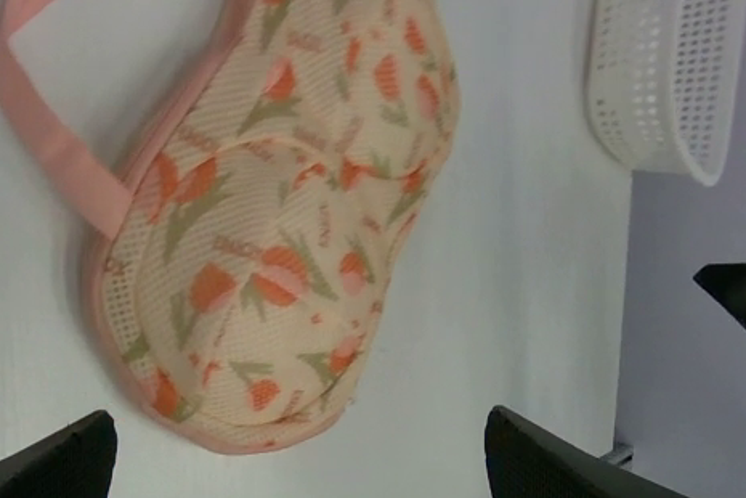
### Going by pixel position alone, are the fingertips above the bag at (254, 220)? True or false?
false

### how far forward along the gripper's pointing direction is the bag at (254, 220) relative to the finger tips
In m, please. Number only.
0.137

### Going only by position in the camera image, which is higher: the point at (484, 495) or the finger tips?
the finger tips

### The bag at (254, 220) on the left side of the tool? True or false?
true

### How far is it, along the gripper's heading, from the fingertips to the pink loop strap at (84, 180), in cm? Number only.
12.2

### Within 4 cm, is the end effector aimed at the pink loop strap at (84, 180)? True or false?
false

